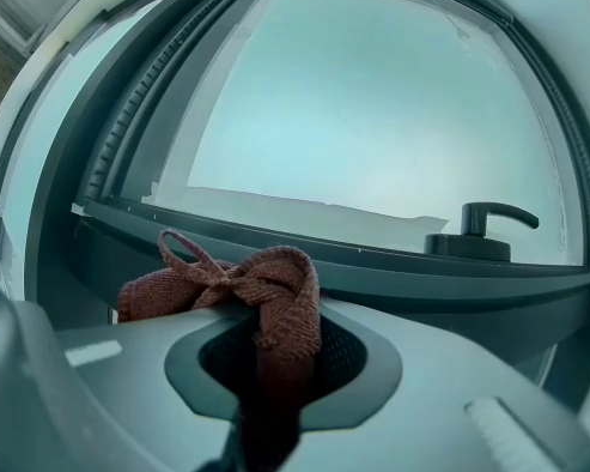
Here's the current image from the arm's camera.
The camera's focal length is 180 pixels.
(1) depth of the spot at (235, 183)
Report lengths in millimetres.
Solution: 195
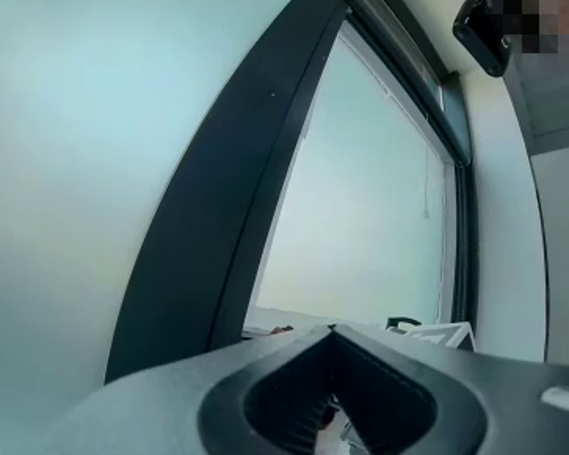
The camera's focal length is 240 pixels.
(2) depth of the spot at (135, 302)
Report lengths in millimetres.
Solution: 171
